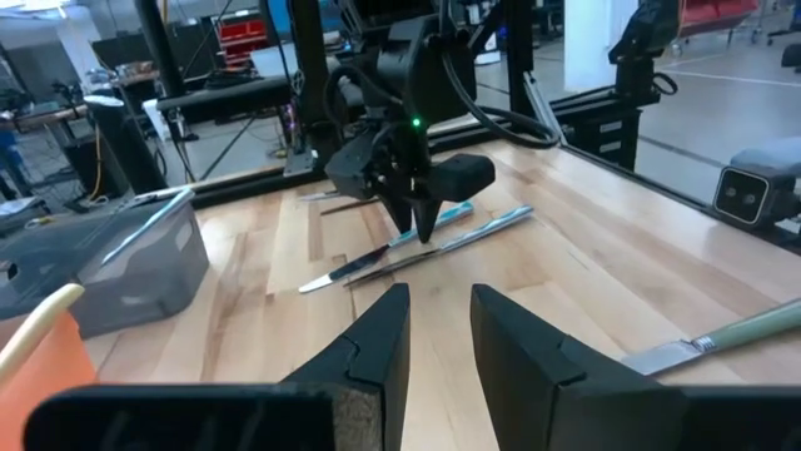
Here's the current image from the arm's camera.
Q: Suppose a hand presses on the camera-view right side of the knife at column 663, row 357 and shoves it sideways; will the knife at column 663, row 357 go toward the gripper or away from the gripper?
A: toward the gripper
Q: Would cropping away the left half of the photo leave the knife at column 663, row 357 in it?
A: yes
Q: Is there more horizontal room between the orange bin at column 45, row 363 and the right edge of the photo than between it and the left edge?
A: yes
